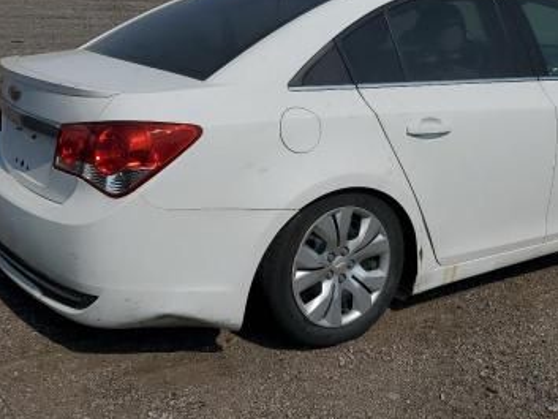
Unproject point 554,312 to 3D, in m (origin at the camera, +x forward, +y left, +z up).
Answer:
(3.99, -1.36, -0.51)

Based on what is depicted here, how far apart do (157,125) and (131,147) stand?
0.39 ft

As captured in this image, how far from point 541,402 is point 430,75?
1453 mm

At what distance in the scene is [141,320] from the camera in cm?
311

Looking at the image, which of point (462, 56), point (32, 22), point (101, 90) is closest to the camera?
point (101, 90)

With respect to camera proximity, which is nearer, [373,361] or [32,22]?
[373,361]

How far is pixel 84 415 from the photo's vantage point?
10.0ft

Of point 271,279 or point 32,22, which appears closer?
point 271,279

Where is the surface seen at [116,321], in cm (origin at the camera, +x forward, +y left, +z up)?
(311, 60, -41)

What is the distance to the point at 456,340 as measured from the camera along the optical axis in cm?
368

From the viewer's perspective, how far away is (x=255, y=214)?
3.10 meters

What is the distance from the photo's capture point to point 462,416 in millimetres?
3110

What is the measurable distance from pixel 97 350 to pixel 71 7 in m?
15.2

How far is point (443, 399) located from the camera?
3.22 meters

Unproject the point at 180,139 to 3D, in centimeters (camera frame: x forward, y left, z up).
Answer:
(298, 35, 25)

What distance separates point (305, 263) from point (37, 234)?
1.03 metres

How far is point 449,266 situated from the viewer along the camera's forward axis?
3.75 meters

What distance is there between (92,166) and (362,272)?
120 centimetres

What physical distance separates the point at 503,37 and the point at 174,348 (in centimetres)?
210

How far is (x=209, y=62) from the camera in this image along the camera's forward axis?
10.9 ft

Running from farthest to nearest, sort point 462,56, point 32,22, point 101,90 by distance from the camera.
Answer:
point 32,22 → point 462,56 → point 101,90

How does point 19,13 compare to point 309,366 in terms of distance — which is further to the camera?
point 19,13

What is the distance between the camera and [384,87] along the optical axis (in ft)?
11.3
